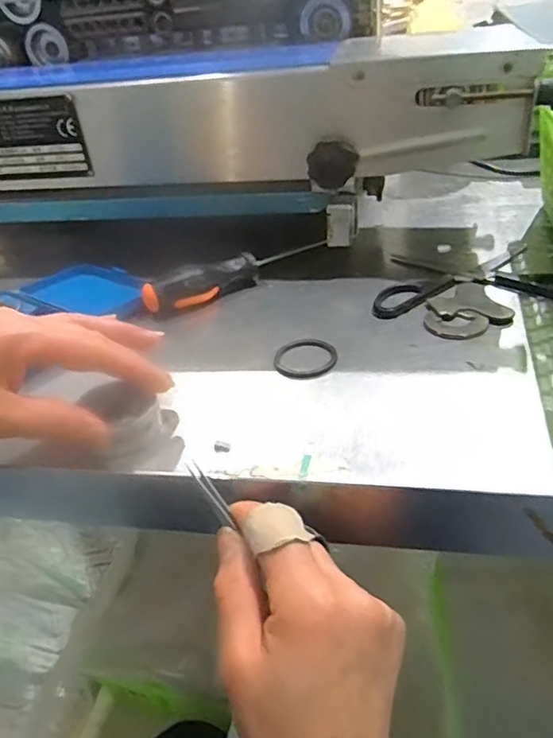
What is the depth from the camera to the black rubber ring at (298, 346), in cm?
37.5
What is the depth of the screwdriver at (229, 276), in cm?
46.7
